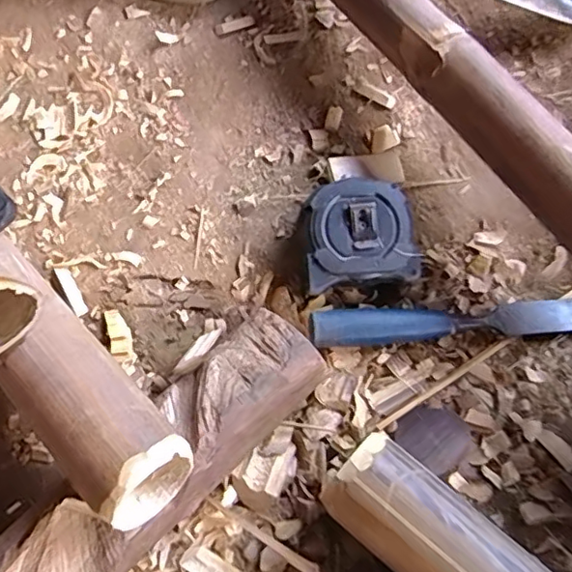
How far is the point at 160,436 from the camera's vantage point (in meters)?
0.317

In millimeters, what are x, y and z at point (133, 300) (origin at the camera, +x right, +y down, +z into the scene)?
(-114, 11, 438)

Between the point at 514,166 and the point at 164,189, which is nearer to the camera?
the point at 514,166

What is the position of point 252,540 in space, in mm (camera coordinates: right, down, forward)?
(-23, 172, 391)

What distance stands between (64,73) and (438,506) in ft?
1.476

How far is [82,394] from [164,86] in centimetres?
29.4

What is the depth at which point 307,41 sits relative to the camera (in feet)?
1.688

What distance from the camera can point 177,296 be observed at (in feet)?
1.450

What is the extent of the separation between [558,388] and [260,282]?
229 mm

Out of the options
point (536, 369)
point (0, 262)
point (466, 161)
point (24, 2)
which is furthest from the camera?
point (24, 2)

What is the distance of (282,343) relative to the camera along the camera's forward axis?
14.92 inches

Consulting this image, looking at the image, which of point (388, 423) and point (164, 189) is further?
point (164, 189)

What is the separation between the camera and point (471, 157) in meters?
0.479

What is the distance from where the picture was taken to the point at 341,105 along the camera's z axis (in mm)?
497

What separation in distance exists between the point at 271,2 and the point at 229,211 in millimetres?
208

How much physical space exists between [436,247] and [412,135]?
9.9cm

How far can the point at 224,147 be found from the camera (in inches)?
18.87

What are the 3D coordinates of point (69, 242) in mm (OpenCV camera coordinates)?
(-169, -34, 453)

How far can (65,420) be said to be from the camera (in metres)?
0.314

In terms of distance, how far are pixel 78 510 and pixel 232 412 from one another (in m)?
0.109

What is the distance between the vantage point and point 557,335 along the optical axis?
43.7 centimetres

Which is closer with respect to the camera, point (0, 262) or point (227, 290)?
point (0, 262)

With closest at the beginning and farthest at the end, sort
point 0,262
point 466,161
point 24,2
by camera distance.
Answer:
point 0,262
point 466,161
point 24,2
